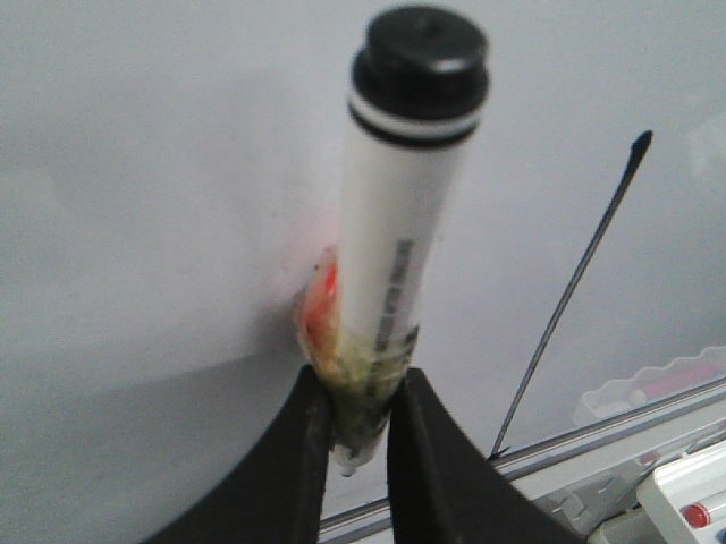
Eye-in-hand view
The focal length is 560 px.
point (81, 489) depth estimate ... 13.6cm.
closer one (point (225, 502), point (174, 312)) ... Point (225, 502).
measured depth of point (263, 506) ... 6.8cm.
point (197, 365) camera range ... 12.5cm.
point (581, 477) distance from viewpoint ... 30.5cm.
point (62, 167) distance to camera ... 8.5cm.
